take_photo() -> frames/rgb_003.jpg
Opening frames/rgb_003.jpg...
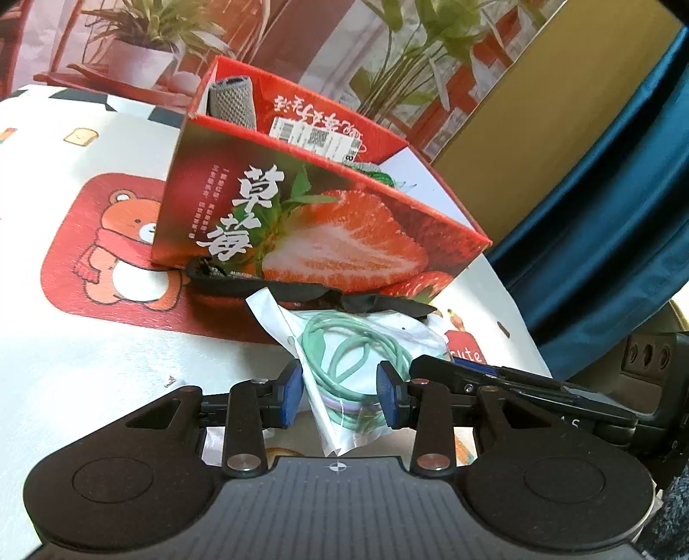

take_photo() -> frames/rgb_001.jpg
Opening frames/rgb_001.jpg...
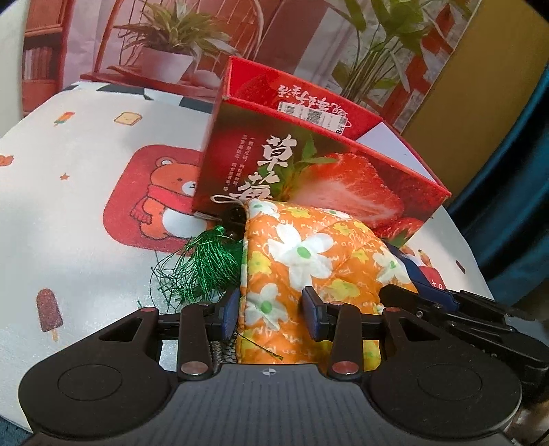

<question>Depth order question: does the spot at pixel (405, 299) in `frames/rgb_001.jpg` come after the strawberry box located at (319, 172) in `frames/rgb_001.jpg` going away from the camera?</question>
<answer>No</answer>
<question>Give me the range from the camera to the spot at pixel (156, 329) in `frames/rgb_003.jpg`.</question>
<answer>The estimated depth of the spot at pixel (156, 329) in `frames/rgb_003.jpg` from the camera is 201mm.</answer>
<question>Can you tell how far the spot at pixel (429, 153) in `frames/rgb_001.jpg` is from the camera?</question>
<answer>Judging by eye, the spot at pixel (429, 153) in `frames/rgb_001.jpg` is 712mm from the camera.</answer>
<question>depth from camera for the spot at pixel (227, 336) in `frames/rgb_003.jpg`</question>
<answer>From where the picture was taken, the spot at pixel (227, 336) in `frames/rgb_003.jpg` is about 233mm away.</answer>
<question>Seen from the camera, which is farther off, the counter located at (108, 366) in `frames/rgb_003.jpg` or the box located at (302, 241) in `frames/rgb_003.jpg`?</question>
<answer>Of the counter located at (108, 366) in `frames/rgb_003.jpg` and the box located at (302, 241) in `frames/rgb_003.jpg`, the one with the larger depth is the box.</answer>
